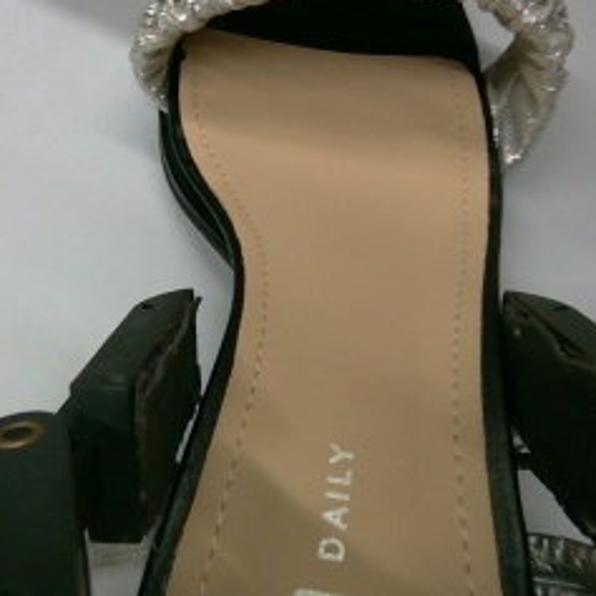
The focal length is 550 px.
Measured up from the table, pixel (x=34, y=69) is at 0.0 cm.
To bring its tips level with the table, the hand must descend 1.7 cm.
